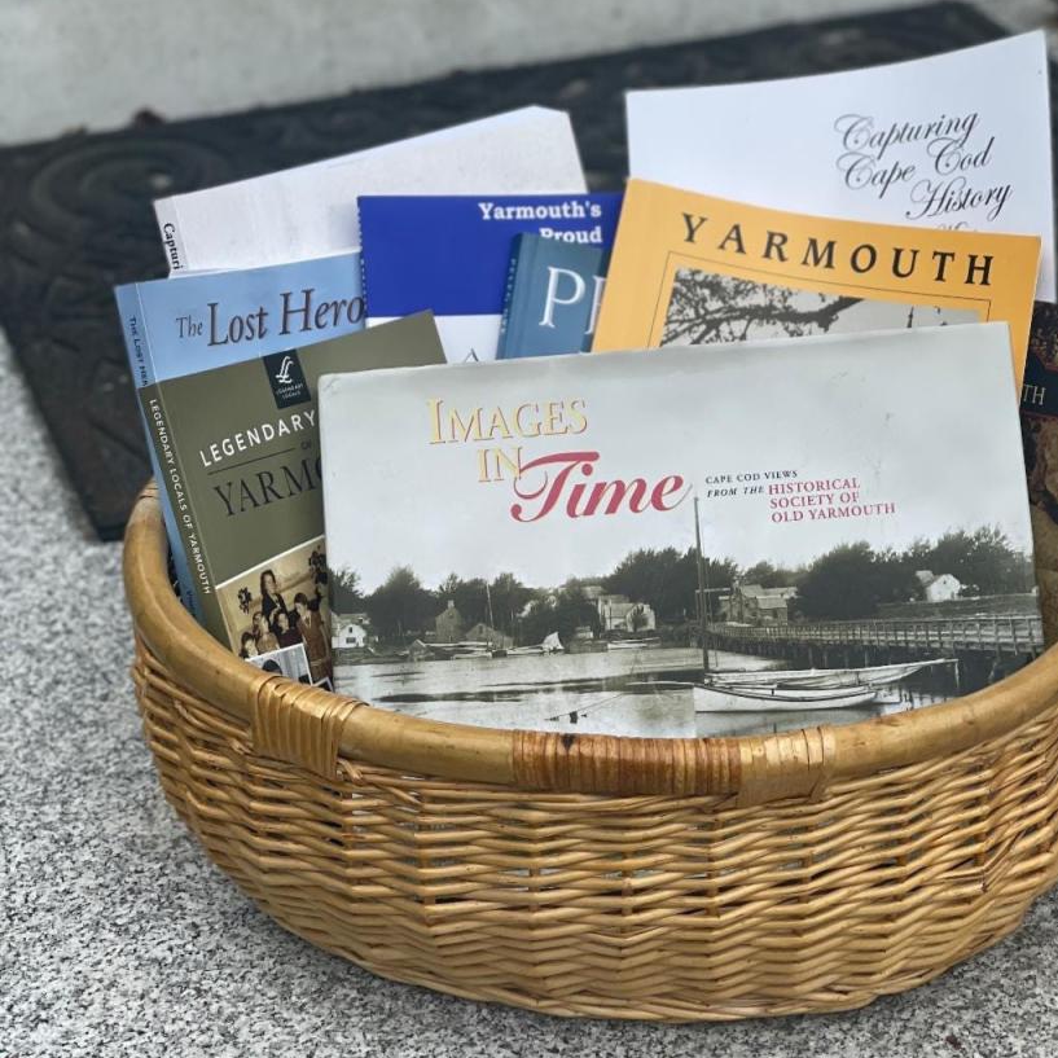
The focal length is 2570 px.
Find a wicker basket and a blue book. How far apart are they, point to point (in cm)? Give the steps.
Wicker basket: at (645, 820), depth ≈ 102.6 cm
Blue book: at (231, 334), depth ≈ 116.5 cm
Difference in the image plane ≈ 27.5 cm
Depth difference = 116.5 − 102.6 = 13.9 cm
Straight-line distance = √(difference in the image plane² + depth difference²) = √(27.5² + 13.9²) = 30.8 cm
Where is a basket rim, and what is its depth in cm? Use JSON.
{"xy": [620, 762], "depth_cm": 100.5}
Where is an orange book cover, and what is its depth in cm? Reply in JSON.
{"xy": [802, 276], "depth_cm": 120.5}
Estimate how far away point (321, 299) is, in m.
1.19
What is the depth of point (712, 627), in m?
1.11
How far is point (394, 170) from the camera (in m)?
1.23
